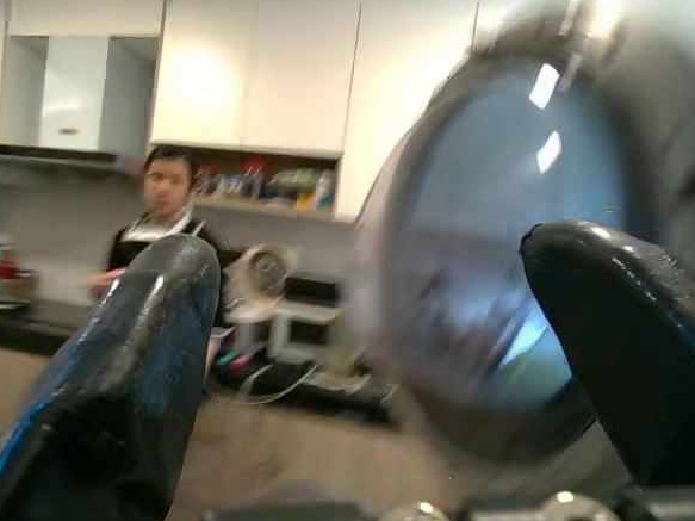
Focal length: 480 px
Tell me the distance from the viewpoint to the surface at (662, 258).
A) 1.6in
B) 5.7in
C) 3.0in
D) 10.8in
C)
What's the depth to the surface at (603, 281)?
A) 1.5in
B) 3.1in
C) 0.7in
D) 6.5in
B)
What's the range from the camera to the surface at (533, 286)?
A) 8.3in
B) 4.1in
B)
